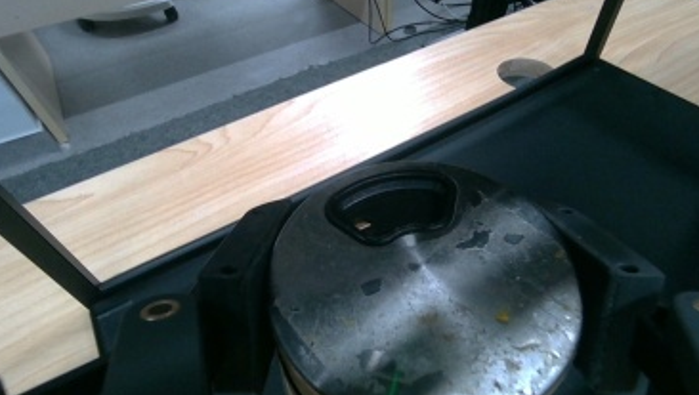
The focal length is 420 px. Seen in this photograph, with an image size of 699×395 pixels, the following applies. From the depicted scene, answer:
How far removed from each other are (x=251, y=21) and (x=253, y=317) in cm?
204.1

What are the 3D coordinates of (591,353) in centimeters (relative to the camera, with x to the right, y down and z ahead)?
(4.4, 2.8, 7.2)

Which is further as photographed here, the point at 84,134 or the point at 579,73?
the point at 84,134

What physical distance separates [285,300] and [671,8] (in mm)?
578

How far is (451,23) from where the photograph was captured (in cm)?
168.4

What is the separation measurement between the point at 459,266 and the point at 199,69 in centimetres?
174.0

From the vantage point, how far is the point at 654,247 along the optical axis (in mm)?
228

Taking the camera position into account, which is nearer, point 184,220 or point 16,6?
point 184,220

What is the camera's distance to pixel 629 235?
0.235 meters

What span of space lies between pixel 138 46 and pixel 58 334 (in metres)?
1.834

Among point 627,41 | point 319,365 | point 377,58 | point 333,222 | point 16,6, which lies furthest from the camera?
point 377,58

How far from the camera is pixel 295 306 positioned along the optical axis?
70 mm

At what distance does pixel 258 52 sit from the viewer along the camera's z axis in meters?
1.704

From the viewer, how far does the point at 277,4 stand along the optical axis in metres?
2.010

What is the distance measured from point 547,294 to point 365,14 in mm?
1901

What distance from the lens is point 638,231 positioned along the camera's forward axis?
0.776 ft

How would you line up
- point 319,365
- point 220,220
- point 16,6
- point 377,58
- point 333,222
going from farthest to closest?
point 377,58 → point 16,6 → point 220,220 → point 333,222 → point 319,365

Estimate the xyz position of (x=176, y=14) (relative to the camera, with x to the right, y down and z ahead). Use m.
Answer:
(-0.792, -0.841, 1.935)

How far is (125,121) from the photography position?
141.7cm

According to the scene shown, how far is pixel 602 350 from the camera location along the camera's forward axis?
70mm

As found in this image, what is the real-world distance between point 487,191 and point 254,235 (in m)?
0.050

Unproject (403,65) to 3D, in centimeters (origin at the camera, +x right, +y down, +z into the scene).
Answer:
(5.3, -12.8, 40.5)

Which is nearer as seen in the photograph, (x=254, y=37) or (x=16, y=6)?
(x=16, y=6)
